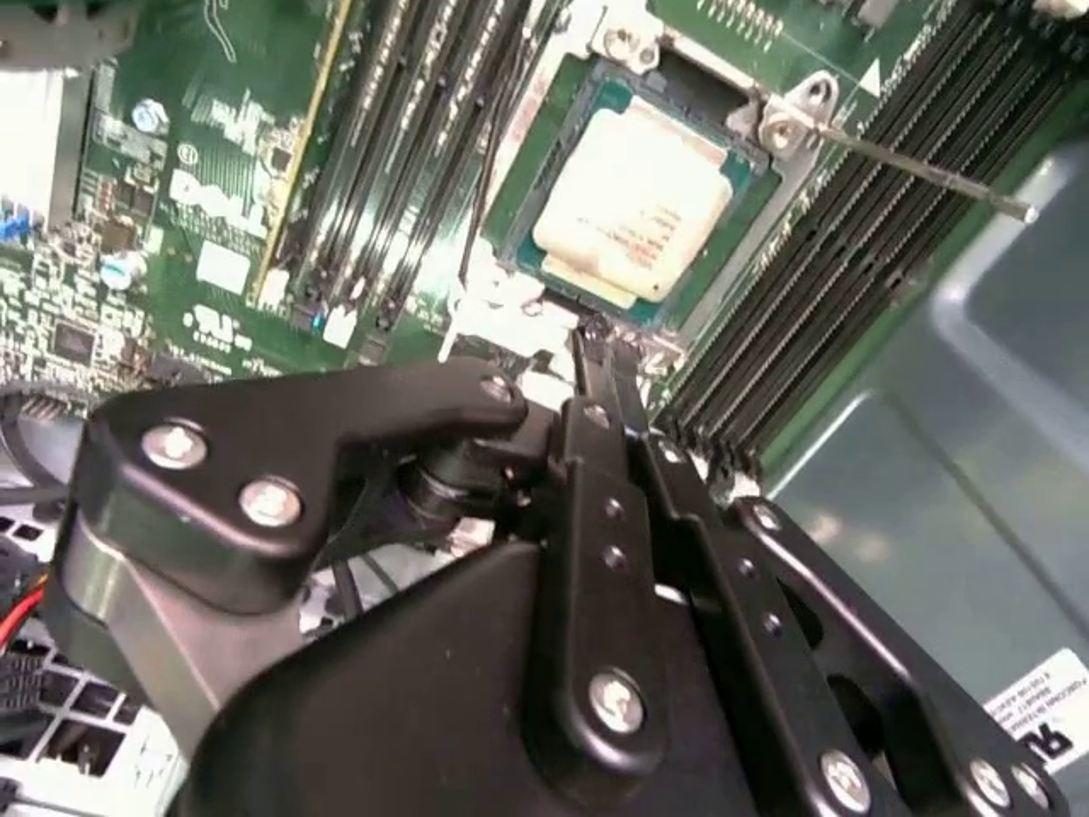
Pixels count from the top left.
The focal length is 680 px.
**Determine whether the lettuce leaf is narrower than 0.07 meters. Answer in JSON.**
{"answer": null}

**Locate a thin lever and estimate the distance from the camera (m). Answer in JSON.**
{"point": [919, 169], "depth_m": 0.131}

**Where in the image do you see the cpu, and how far from the camera (in m)? Answer in JSON.**
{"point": [635, 210], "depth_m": 0.176}

